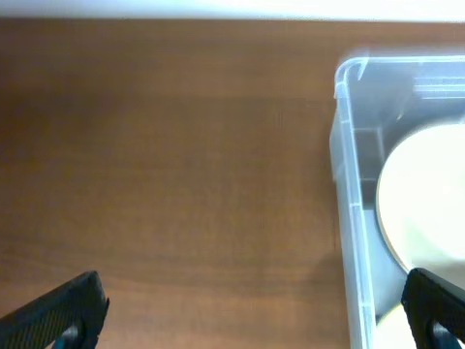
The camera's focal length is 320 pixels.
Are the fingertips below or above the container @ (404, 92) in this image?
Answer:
In the image, the fingertips are below the container @ (404, 92).
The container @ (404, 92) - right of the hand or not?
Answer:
yes
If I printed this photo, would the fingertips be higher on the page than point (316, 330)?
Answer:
Yes.
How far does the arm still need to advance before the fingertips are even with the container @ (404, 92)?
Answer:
About 303 millimetres, forward only.
